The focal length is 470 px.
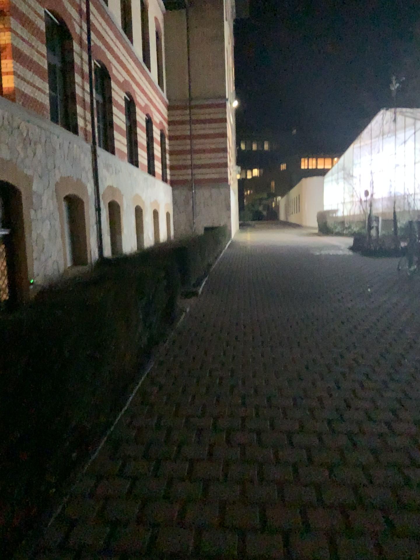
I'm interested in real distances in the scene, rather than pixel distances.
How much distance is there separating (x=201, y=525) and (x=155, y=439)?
89 centimetres

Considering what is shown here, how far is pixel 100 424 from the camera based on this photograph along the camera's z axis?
3195 mm

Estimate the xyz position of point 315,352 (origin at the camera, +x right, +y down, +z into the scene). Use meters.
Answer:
(1.07, 0.79, 4.71)

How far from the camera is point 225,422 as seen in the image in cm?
320

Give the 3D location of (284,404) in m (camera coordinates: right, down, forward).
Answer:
(0.56, 0.97, 3.47)

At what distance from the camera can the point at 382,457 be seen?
8.96 feet

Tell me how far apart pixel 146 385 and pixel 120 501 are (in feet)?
5.12

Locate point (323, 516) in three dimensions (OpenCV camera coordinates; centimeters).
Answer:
(55, 115, 222)

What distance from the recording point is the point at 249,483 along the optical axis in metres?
2.50

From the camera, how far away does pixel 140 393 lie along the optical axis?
3.70 m

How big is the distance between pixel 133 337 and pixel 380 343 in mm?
2563

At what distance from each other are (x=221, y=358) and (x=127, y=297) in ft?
3.59

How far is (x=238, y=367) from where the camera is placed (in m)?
4.28

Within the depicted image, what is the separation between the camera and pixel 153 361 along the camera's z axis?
4523 millimetres

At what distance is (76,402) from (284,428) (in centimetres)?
138

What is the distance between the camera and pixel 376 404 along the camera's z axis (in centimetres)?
344

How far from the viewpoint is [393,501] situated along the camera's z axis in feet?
7.62
